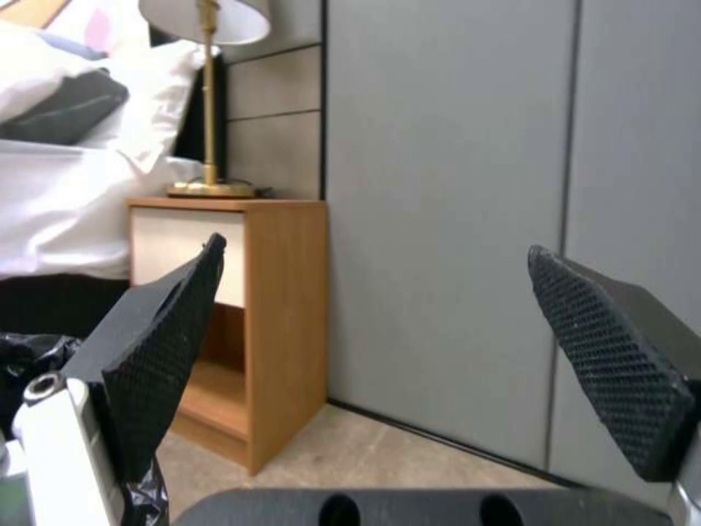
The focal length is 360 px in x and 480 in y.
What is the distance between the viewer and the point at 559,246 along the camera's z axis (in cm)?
68.9

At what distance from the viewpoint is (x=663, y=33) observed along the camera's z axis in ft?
1.901

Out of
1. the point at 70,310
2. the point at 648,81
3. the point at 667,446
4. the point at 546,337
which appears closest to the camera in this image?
the point at 667,446

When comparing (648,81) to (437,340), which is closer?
(648,81)

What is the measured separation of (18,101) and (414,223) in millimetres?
869

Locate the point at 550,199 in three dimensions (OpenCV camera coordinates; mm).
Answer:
(388, -97, 686)

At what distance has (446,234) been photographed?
80.0cm

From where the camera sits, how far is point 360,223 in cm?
91.7

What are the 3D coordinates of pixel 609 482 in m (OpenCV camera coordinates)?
(0.490, 0.308, 0.668)

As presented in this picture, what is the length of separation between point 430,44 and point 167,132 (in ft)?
2.469

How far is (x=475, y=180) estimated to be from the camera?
2.492 ft

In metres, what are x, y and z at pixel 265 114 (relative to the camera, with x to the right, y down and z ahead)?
(-0.249, -0.332, 1.043)

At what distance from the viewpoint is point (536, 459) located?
735 mm

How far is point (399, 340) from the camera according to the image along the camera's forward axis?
882 mm

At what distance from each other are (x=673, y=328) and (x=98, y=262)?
102.3cm

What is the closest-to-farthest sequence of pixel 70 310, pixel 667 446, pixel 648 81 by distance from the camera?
pixel 667 446
pixel 648 81
pixel 70 310

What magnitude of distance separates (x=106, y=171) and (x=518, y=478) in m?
1.073

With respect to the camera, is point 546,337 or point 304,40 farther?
point 304,40

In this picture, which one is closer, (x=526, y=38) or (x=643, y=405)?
(x=643, y=405)

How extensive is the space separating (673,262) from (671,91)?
213 mm

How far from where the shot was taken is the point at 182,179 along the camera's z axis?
1034mm

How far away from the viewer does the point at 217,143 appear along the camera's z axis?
1.117 metres

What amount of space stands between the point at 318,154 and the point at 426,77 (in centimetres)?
32.1
